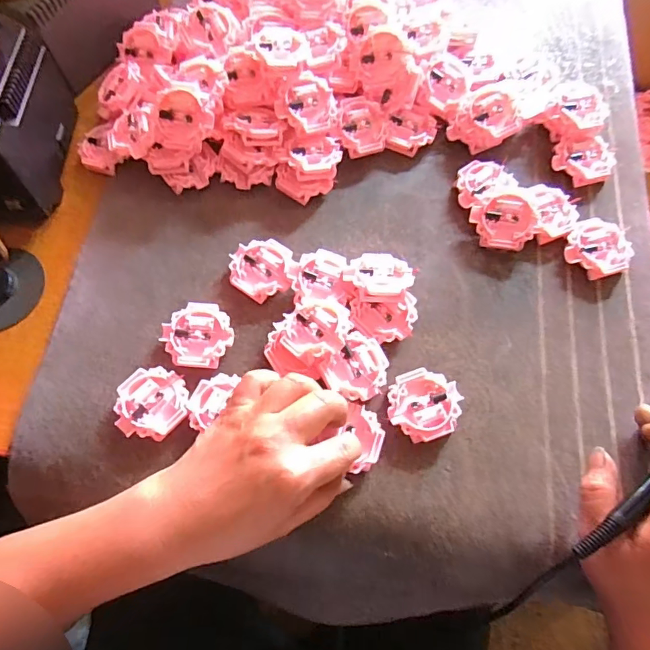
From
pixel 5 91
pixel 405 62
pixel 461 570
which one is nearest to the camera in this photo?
pixel 461 570

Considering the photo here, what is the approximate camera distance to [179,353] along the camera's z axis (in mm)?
353

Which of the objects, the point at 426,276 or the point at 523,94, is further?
the point at 523,94

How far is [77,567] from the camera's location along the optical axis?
24.3cm

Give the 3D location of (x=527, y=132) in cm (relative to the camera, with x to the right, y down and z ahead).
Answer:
(19.4, -18.1, 47.5)

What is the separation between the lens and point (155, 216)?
42.1cm

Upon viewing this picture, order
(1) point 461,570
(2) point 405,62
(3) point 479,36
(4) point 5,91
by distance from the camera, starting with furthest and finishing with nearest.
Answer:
(3) point 479,36, (2) point 405,62, (4) point 5,91, (1) point 461,570

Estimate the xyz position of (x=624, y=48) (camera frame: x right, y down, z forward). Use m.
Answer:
(0.317, -0.288, 0.536)

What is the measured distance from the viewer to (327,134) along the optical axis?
1.472 feet

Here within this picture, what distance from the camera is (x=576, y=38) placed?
546 millimetres

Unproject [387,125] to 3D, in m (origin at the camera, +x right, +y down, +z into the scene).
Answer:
(0.057, -0.183, 0.457)

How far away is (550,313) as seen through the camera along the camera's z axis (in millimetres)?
393

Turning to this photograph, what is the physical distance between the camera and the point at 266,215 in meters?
0.428

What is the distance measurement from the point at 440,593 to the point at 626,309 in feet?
0.911

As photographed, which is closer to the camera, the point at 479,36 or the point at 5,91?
the point at 5,91

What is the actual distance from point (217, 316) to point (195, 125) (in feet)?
0.558

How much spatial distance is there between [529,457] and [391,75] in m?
0.357

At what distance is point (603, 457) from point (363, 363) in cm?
17.3

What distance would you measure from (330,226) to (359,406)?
0.564 feet

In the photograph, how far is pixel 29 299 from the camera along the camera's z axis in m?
0.394

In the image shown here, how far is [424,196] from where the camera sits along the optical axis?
0.442 meters

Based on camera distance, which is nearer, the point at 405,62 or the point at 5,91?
the point at 5,91

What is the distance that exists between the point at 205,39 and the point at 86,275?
0.246 metres
